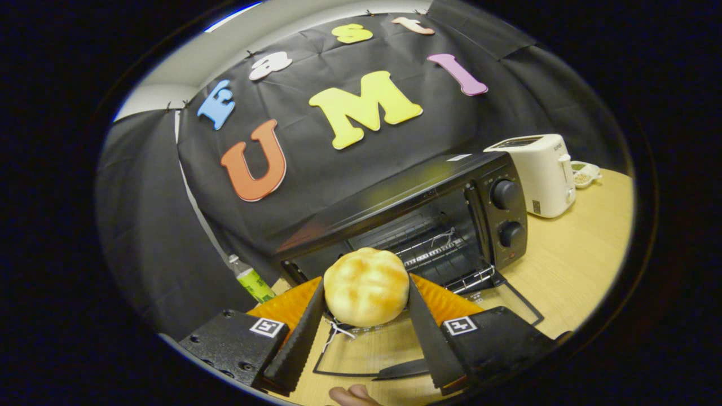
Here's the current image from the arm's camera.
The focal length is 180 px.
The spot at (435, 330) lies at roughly 65 mm from the camera.
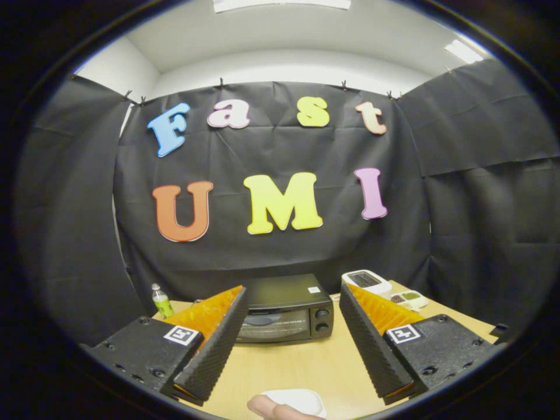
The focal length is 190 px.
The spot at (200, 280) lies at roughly 774 mm from the camera.
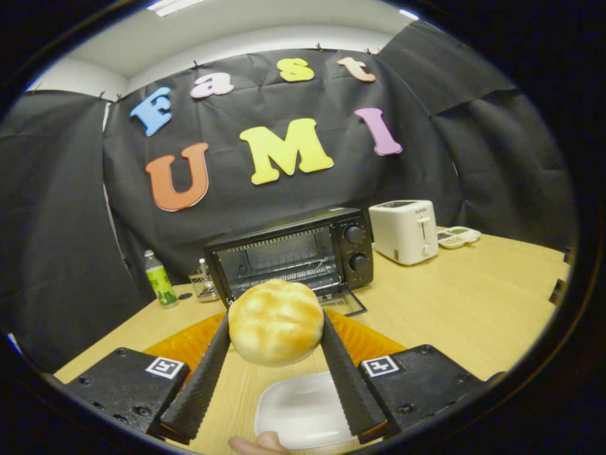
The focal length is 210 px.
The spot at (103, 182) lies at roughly 611 mm from the camera.
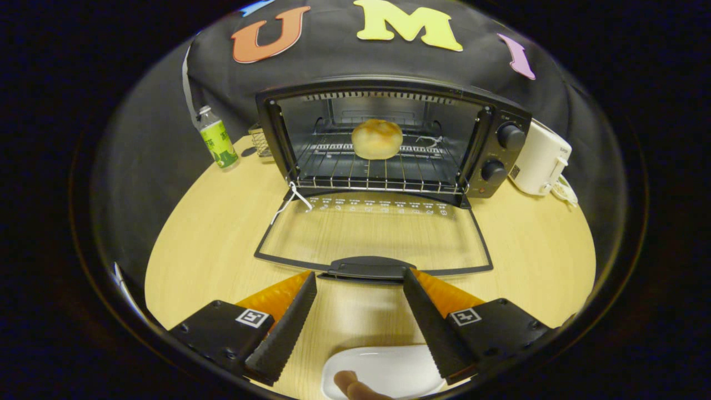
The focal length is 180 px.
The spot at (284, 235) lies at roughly 238 mm from the camera.
